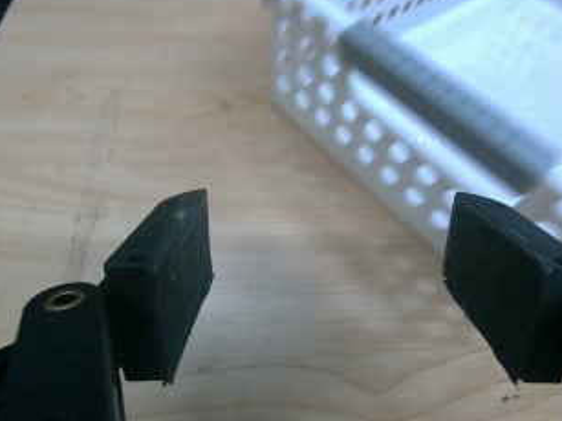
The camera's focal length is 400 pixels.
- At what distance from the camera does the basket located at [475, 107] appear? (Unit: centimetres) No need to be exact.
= 12
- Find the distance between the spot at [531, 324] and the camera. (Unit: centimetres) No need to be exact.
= 7
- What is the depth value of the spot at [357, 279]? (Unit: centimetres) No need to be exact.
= 17
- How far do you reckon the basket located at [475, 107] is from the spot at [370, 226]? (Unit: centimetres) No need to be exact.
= 8
